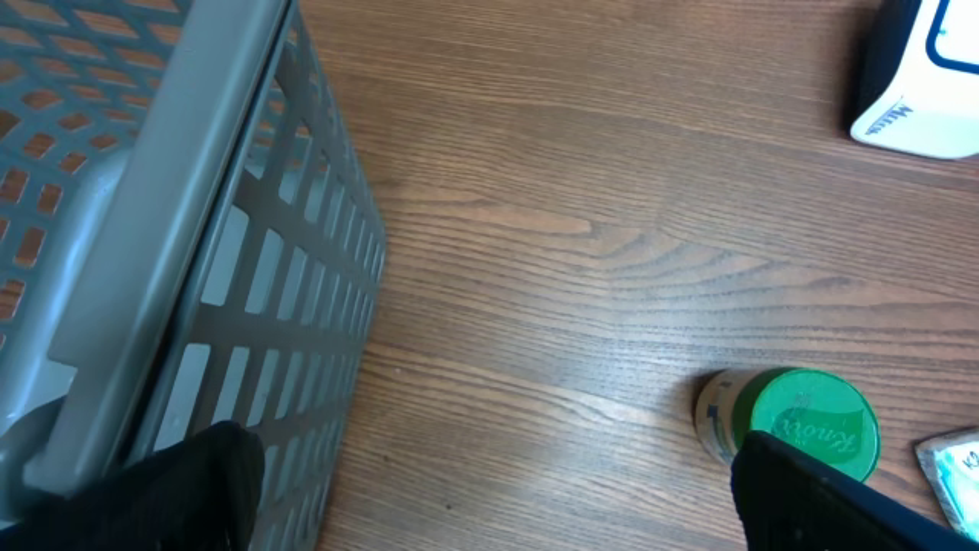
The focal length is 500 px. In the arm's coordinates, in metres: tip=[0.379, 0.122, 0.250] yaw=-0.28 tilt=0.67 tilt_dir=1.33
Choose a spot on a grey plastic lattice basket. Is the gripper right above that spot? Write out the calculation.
Grey plastic lattice basket: at (191, 242)
Going straight down, the gripper lands at: (501, 404)
Offset right in the image ≈ -0.050 m
Offset up in the image ≈ 0.037 m
Image right, in the arm's axes = (cos(yaw), sin(yaw)) = (cos(-0.28), sin(-0.28)) = (0.961, -0.276)
Image up, in the arm's axes = (-sin(yaw), cos(yaw)) = (0.276, 0.961)
Move = offset right × image right + offset up × image up = -0.050 × (0.961, -0.276) + 0.037 × (0.276, 0.961) = (-0.038, 0.049) m
New position = tip + move = (0.379, 0.122) + (-0.038, 0.049) = (0.341, 0.171) m
Distance to move = √((-0.038)² + 0.049²) = 0.062 m
Lined up (within 0.02 m)? 0.062 ≥ 0.02, so no
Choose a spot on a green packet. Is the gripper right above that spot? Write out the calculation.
Green packet: at (946, 452)
Going straight down, the gripper lands at: (501, 404)
Offset right in the image ≈ 0.279 m
Offset up in the image ≈ -0.027 m
Image right, in the arm's axes = (cos(yaw), sin(yaw)) = (cos(-0.28), sin(-0.28)) = (0.961, -0.276)
Image up, in the arm's axes = (-sin(yaw), cos(yaw)) = (0.276, 0.961)
Move = offset right × image right + offset up × image up = 0.279 × (0.961, -0.276) + (-0.027) × (0.276, 0.961) = (0.261, -0.103) m
New position = tip + move = (0.379, 0.122) + (0.261, -0.103) = (0.640, 0.019) m
Distance to move = √(0.261² + (-0.103)²) = 0.281 m
Lined up (within 0.02 m)? 0.281 ≥ 0.02, so no
